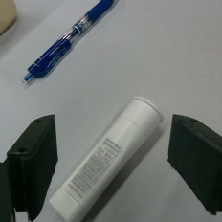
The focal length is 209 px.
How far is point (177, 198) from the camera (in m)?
0.128
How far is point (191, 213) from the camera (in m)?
0.122
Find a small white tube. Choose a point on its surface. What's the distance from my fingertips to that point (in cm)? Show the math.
Where the fingertips would meet: pixel (114, 128), depth ~ 11.4 cm
Small white tube: pixel (109, 160), depth ~ 12.6 cm
Forward = object depth - fingertip depth = 12.6 - 11.4 = 1.2 cm
Right of the fingertips ~ -0.2 cm
Down from the fingertips ~ 2.0 cm
Distance = sqrt(forward**2 + right**2 + down**2) = sqrt(1.2**2 + (-0.2)**2 + 2.0**2) = 2.3 cm
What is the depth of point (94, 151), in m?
0.131
